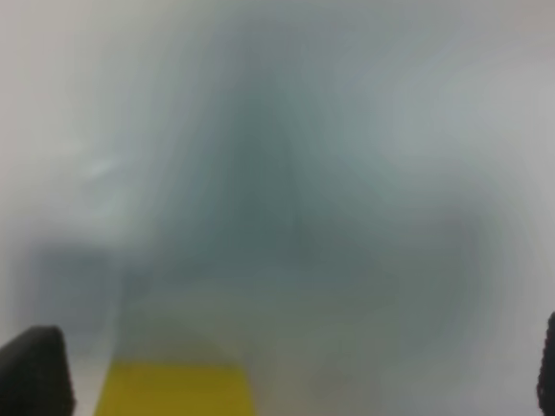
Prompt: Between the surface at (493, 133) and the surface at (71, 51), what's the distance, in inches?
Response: They're about 5.0 inches apart.

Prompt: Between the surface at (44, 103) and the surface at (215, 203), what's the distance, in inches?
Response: They're about 2.1 inches apart.

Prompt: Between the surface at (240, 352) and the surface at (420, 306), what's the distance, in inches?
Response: They're about 2.2 inches apart.

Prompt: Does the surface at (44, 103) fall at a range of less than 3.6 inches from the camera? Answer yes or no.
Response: no

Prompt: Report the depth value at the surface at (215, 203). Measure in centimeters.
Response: It's roughly 16.8 centimeters from the lens.

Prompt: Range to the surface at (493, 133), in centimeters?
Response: About 17.8 centimeters.

